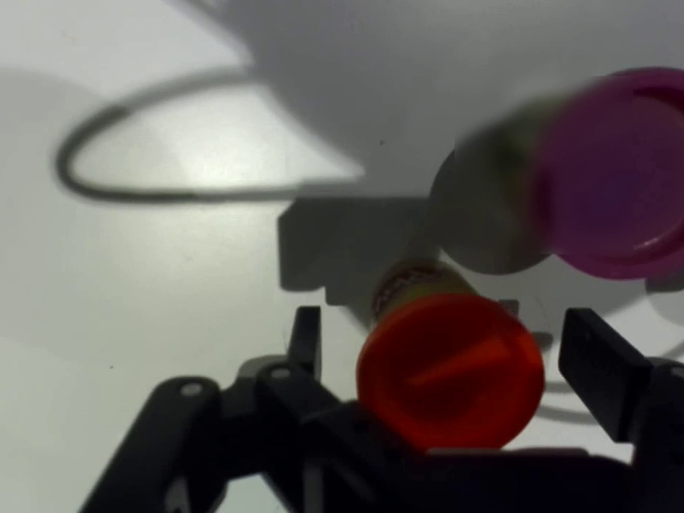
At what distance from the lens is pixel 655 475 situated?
0.080m

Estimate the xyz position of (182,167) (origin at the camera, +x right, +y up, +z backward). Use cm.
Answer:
(-5.3, 3.0, -17.8)

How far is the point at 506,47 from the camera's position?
6.55 inches

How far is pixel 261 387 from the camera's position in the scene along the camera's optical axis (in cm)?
11.4

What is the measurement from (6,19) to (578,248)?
0.585 feet

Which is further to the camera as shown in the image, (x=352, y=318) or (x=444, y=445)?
(x=352, y=318)

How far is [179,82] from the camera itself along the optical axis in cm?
16.9

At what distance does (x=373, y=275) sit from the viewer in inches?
7.54

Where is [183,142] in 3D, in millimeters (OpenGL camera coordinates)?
(-52, 37, -175)

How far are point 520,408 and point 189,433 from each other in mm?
93

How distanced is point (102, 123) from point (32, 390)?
0.109 meters

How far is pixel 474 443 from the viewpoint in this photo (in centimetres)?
15.2

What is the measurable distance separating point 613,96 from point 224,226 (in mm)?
124

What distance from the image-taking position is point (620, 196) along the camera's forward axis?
13.3 centimetres

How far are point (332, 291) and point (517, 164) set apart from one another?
0.254 ft

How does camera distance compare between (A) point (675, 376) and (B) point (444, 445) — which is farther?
(B) point (444, 445)

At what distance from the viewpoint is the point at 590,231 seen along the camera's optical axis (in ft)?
0.442

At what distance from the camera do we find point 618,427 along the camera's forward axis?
0.132 metres

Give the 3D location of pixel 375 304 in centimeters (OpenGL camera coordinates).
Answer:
(1.2, -1.7, -18.8)

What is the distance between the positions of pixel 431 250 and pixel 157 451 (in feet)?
0.395

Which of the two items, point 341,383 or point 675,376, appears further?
point 341,383

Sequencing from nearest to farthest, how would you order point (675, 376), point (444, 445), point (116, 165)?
point (675, 376) → point (444, 445) → point (116, 165)

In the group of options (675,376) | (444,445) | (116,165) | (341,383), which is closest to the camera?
(675,376)
